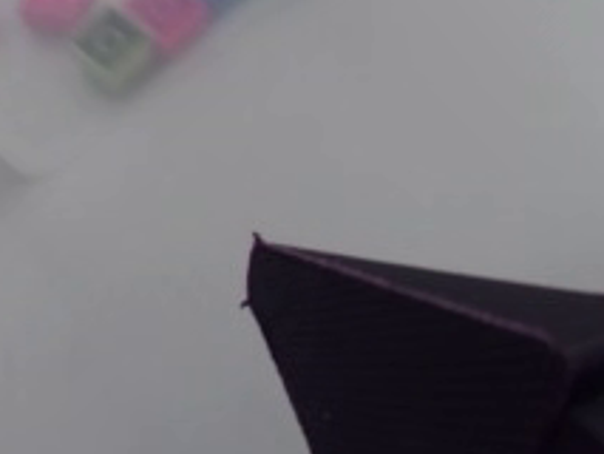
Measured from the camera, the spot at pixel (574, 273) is 300 mm away.
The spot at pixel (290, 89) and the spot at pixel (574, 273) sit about 173 mm from each other.
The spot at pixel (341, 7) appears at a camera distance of 337 mm.
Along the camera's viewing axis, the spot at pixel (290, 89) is 319 mm out.
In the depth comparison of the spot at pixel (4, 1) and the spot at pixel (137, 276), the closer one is the spot at pixel (4, 1).
